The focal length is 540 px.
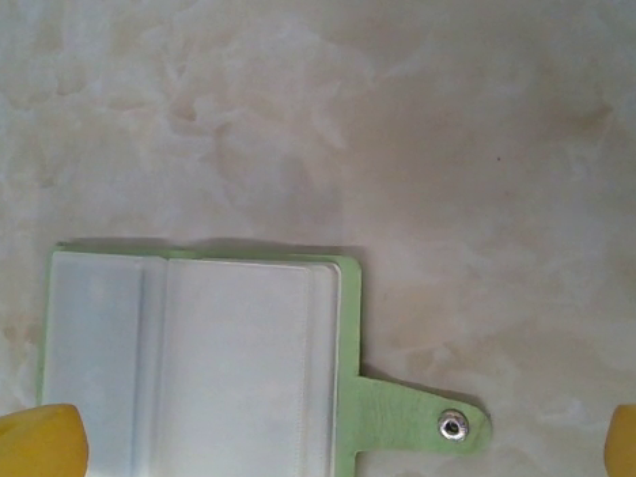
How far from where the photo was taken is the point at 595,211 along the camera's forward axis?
0.15 metres

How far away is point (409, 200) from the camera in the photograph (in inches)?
7.06

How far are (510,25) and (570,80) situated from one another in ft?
0.09

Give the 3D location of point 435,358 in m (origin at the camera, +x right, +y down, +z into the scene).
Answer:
(0.038, 0.039, 0.173)

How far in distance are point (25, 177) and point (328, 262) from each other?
17.2 centimetres

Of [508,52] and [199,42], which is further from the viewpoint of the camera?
[199,42]

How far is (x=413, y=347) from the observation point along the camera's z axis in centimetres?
17.6

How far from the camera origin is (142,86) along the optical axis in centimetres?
23.7

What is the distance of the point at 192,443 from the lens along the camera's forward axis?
203 mm

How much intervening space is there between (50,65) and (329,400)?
0.21 meters

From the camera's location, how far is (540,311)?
159 mm

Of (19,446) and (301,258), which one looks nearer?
(19,446)

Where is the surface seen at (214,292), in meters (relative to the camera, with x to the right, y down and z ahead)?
(-0.039, 0.020, 0.204)

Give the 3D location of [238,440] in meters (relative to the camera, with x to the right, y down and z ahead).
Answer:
(-0.028, 0.073, 0.194)

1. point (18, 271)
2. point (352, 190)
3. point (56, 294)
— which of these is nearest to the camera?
point (352, 190)

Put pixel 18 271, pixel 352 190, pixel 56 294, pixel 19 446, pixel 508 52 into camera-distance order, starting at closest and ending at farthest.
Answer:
pixel 19 446 < pixel 508 52 < pixel 352 190 < pixel 56 294 < pixel 18 271

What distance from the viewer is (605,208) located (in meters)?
0.15

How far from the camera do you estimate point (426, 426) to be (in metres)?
0.17

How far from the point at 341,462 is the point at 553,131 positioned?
0.13m

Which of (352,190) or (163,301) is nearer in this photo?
(352,190)

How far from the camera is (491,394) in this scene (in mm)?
164

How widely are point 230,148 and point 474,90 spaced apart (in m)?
0.10

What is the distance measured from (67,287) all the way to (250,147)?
10.6cm
